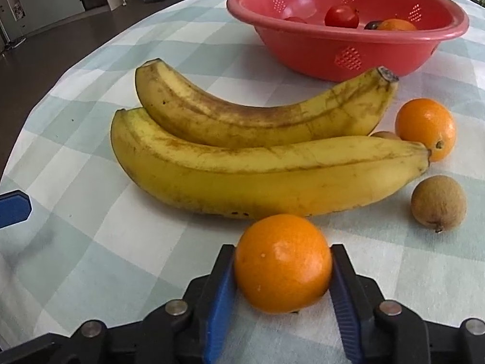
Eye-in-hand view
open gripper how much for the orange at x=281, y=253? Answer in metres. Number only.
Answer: 0.035
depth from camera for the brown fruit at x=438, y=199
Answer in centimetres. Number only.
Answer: 11.8
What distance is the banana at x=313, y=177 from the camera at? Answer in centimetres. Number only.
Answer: 11.5
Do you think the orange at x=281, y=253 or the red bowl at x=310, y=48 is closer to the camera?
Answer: orange
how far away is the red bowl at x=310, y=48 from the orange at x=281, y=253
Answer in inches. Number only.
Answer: 5.1
